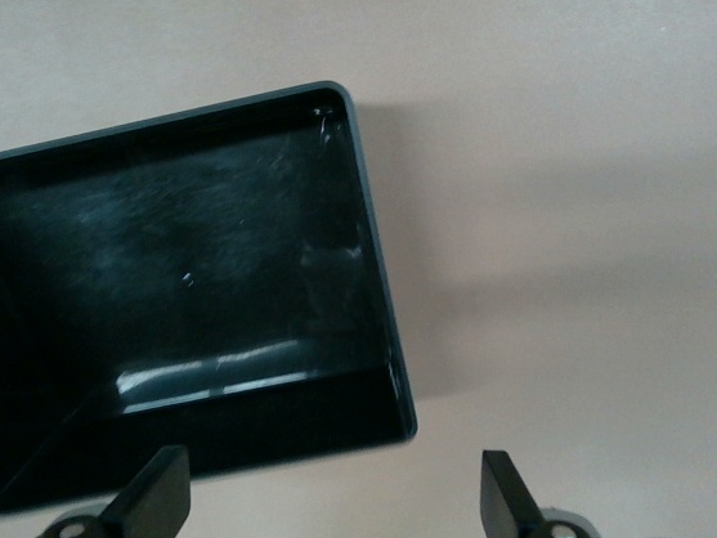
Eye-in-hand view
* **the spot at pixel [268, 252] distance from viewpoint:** 395 mm
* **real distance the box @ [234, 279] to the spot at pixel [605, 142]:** 309 mm
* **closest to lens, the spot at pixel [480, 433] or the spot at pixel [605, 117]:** the spot at pixel [605, 117]
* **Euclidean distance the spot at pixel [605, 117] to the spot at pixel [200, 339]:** 366 mm
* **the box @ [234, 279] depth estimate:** 402 mm
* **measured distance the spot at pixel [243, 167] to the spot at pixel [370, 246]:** 111 mm
